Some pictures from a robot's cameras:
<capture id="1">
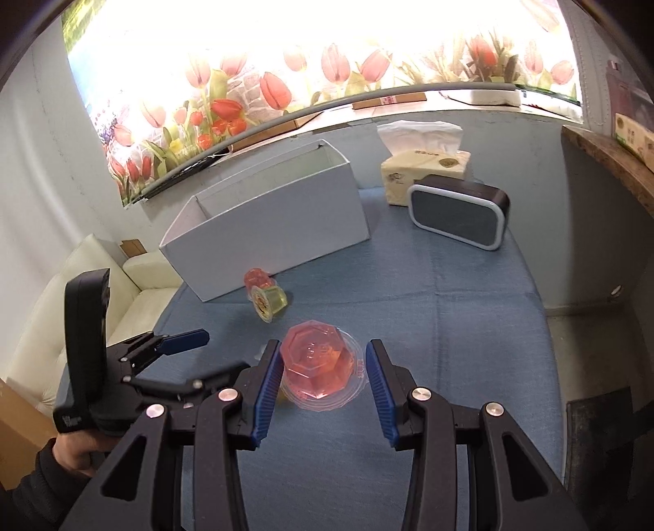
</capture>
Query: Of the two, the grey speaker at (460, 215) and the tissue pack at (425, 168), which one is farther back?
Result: Seen from the camera, of the grey speaker at (460, 215) and the tissue pack at (425, 168) the further one is the tissue pack.
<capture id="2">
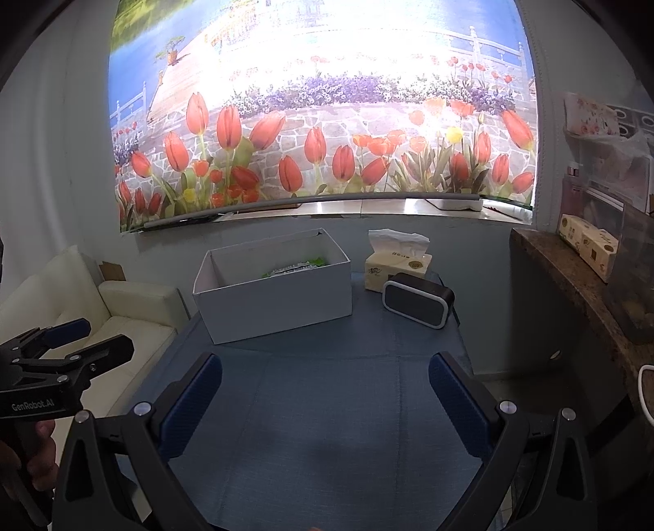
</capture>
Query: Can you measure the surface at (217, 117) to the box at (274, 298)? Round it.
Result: distance from the surface at (217, 117) to the box at (274, 298) is roughly 0.54 meters
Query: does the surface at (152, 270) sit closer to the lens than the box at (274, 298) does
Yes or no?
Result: No.
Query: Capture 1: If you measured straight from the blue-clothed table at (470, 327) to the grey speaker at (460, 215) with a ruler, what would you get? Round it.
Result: The blue-clothed table at (470, 327) and the grey speaker at (460, 215) are 0.14 meters apart.
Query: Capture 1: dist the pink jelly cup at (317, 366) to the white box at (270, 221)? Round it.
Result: Measured point to point, the pink jelly cup at (317, 366) and the white box at (270, 221) are 0.25 meters apart.
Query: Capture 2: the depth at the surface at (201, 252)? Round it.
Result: The depth of the surface at (201, 252) is 0.83 meters.
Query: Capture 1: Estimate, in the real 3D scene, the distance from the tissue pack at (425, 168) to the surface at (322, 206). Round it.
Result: From the tissue pack at (425, 168) to the surface at (322, 206) it is 0.16 meters.
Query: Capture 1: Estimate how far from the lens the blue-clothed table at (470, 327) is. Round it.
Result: The depth at the blue-clothed table at (470, 327) is 0.21 meters.
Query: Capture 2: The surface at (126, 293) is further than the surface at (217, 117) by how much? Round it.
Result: From the viewpoint, the surface at (126, 293) is farther than the surface at (217, 117) by approximately 0.38 meters.
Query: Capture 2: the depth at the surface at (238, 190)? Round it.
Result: In camera coordinates, the surface at (238, 190) has a depth of 0.66 meters.
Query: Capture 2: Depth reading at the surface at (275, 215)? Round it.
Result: In camera coordinates, the surface at (275, 215) has a depth of 0.73 meters.
